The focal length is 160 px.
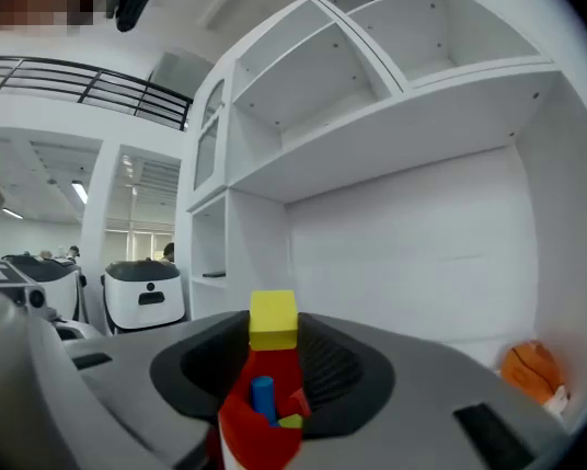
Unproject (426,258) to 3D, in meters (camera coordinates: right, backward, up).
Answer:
(0.292, -0.315, -0.053)

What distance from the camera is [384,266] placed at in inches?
14.59

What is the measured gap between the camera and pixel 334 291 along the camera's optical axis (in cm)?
44.4

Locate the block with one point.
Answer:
[274, 320]

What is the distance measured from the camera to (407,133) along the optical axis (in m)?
0.215

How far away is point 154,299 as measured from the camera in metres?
0.782

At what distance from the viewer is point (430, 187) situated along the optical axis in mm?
310

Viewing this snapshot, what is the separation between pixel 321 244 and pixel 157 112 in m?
3.013

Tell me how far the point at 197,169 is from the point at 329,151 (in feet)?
1.622

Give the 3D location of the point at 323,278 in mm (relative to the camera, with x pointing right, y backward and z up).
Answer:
(87, -467, -125)

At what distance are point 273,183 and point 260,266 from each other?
0.719 ft

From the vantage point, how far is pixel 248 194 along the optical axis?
427 millimetres

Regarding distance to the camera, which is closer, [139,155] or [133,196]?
[139,155]

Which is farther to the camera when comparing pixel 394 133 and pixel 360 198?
pixel 360 198

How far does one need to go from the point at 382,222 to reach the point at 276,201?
31.1 cm

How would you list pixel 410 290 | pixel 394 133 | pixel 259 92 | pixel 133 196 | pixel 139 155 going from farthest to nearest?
pixel 133 196, pixel 139 155, pixel 259 92, pixel 410 290, pixel 394 133

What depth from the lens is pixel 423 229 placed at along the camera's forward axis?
1.057ft

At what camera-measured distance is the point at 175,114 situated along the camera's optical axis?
1.815 m
